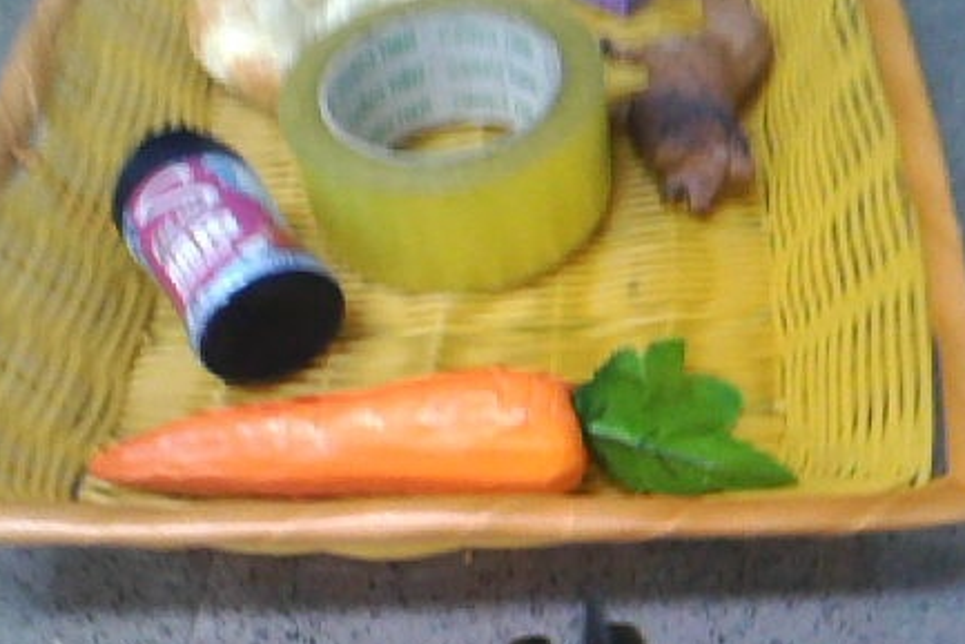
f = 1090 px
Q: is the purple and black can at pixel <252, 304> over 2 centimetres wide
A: Yes
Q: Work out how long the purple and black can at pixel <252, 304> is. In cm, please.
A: 8.6 centimetres
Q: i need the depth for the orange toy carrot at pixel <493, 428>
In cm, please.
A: 29.6 centimetres
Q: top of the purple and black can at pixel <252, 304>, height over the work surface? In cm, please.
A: 5.7 centimetres
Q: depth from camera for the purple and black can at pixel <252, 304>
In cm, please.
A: 32.0 centimetres
